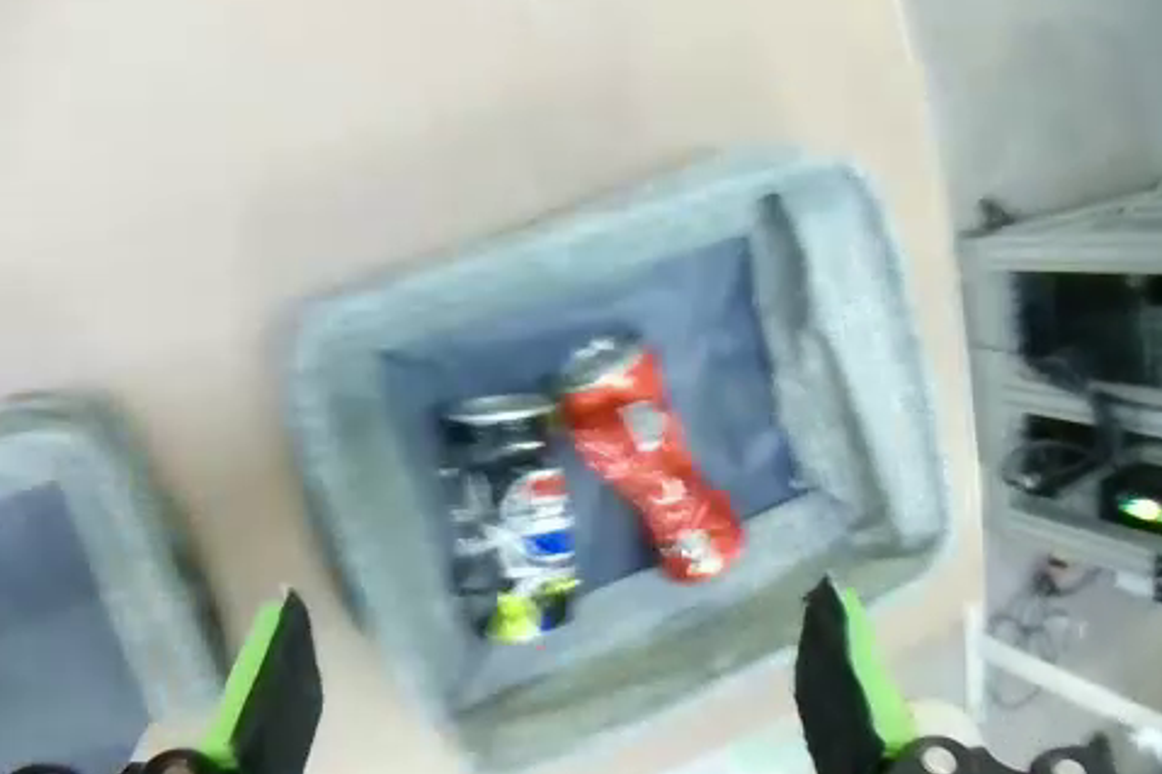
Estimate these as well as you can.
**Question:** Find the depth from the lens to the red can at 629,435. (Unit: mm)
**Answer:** 406 mm.

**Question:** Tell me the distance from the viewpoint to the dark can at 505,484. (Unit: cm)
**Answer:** 39.2 cm.

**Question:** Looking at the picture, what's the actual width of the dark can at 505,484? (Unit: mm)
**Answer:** 58 mm.

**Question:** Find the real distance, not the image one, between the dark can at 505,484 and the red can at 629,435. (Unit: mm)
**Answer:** 63 mm.

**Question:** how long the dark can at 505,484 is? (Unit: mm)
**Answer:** 114 mm.

